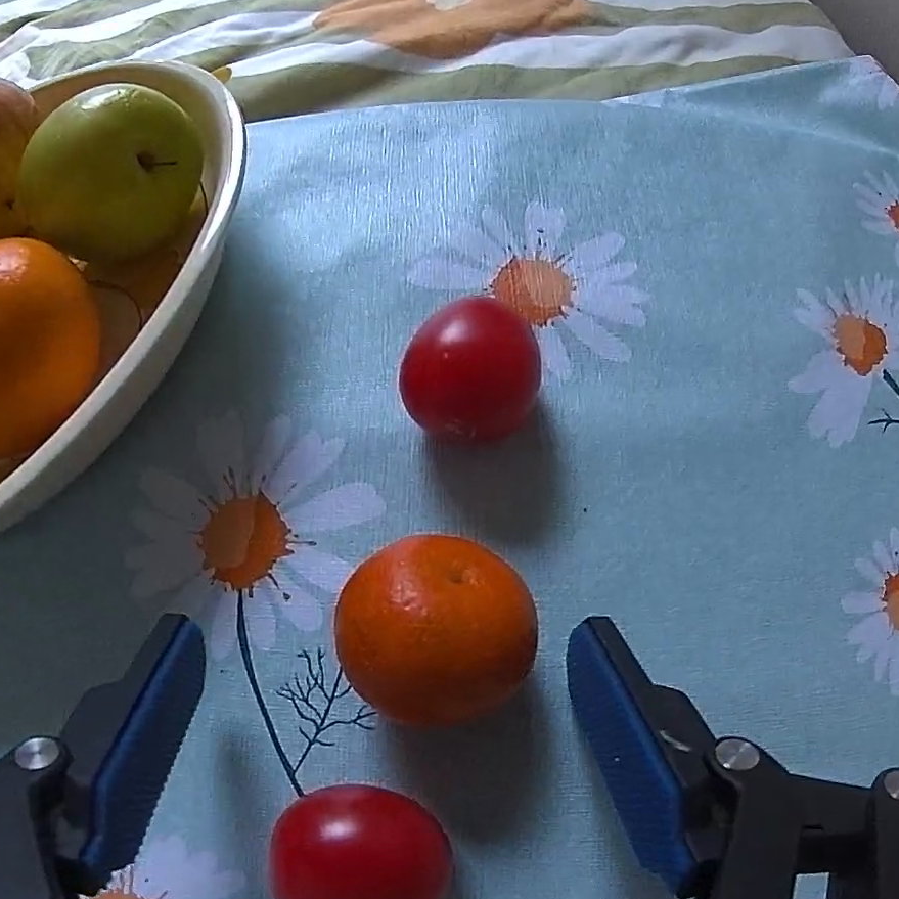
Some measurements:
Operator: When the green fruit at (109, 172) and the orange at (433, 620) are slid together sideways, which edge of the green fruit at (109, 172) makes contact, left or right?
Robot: Right
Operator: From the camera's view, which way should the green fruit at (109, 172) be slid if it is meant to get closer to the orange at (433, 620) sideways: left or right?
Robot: Right
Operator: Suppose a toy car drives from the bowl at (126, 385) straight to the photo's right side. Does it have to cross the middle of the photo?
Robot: Yes
